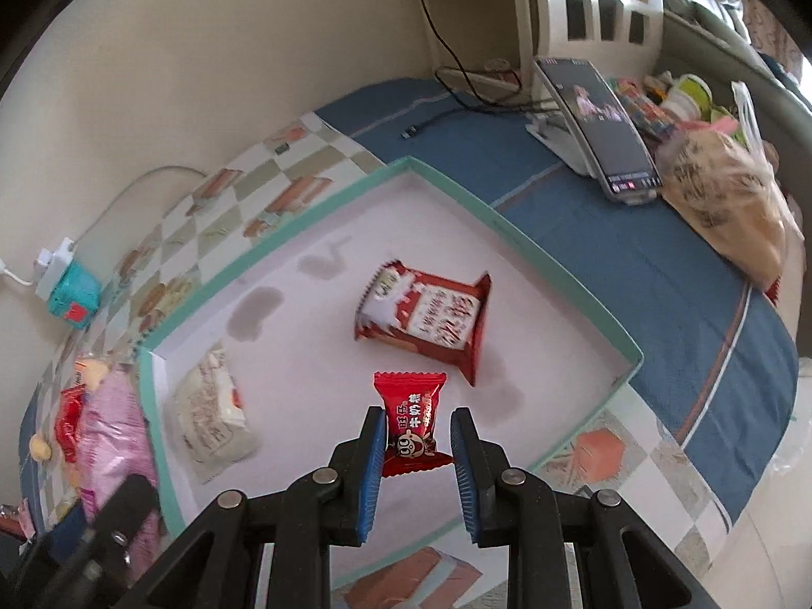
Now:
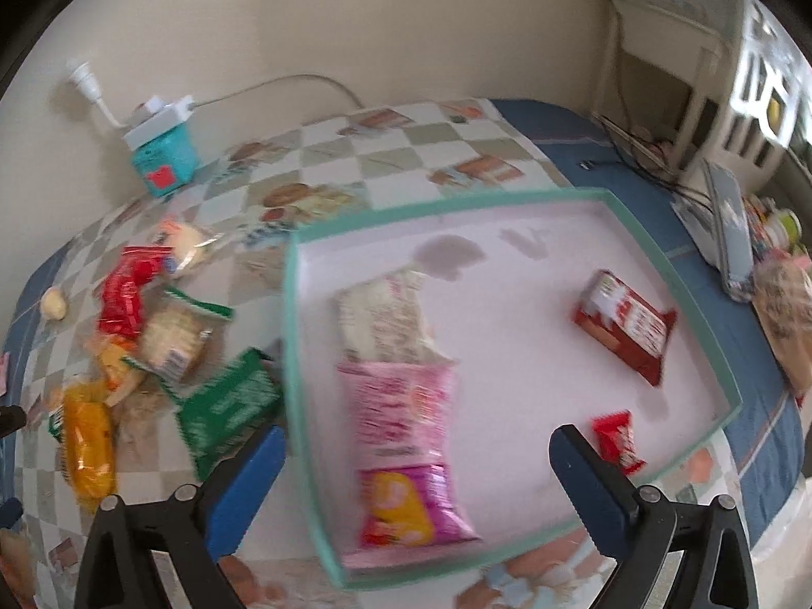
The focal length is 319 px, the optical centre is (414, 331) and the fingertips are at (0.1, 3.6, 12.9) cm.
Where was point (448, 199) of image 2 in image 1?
[251, 251]
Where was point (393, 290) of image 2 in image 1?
[202, 375]
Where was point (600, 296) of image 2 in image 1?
[373, 302]
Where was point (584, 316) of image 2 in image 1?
[366, 330]
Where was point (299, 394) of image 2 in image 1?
[167, 494]
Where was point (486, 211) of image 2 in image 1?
[285, 247]
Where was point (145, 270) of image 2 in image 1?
[74, 408]
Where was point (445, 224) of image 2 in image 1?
[248, 282]
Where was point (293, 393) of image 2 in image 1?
[163, 495]
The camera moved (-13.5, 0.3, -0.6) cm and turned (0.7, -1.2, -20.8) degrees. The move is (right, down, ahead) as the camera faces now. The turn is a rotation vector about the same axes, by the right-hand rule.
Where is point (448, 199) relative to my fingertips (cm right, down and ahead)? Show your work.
Match in image 1: (251, 251)
Lens distortion: too large to triangulate
Depth by eye ≈ 23.2 cm
Right of the camera ≈ 2.6 cm
Down from the camera ≈ -10.3 cm
Offset = (right, down, depth) - fingertips = (2.6, -10.3, 23.2) - (0.1, 3.6, 12.9) = (2.5, -13.9, 10.3) cm
Is that point where the fingertips would close? no
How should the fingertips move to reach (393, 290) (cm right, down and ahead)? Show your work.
Match in image 1: (202, 375)
Lens distortion: too large to triangulate
Depth by eye ≈ 19.6 cm
Right of the camera = (x - centre x) · depth / focal length = (393 - 414) · 19.6 / 319 = -1.3 cm
Down from the camera = (y - centre y) · depth / focal length = (290 - 331) · 19.6 / 319 = -2.5 cm
Offset = (right, down, depth) - fingertips = (-1.3, -2.5, 19.6) - (0.1, 3.6, 12.9) = (-1.4, -6.1, 6.7) cm
Is that point where the fingertips would close? no
